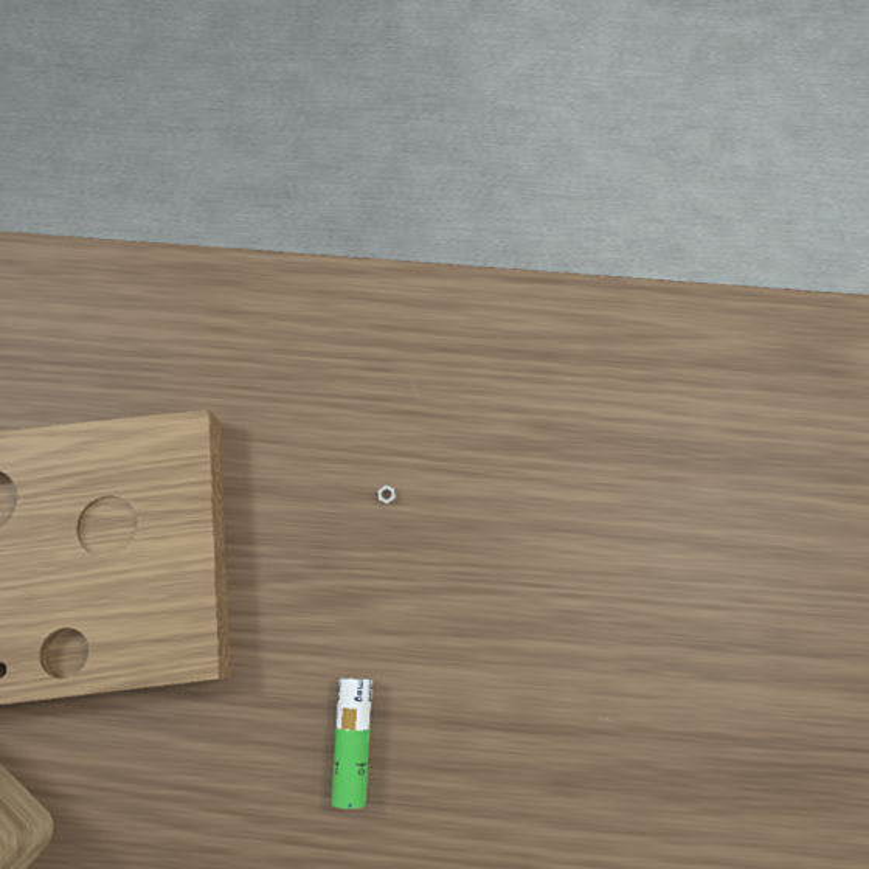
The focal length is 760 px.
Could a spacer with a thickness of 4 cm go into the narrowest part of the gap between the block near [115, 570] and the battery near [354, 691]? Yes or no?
Yes.
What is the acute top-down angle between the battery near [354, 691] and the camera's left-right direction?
88 deg.
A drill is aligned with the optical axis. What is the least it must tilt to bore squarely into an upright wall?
75 deg.
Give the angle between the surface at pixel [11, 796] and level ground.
90 deg.
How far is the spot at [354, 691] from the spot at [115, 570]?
15 cm.
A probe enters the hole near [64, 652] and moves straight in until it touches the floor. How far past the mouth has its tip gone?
1 cm.
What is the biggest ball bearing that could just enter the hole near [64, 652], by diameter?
3 cm.
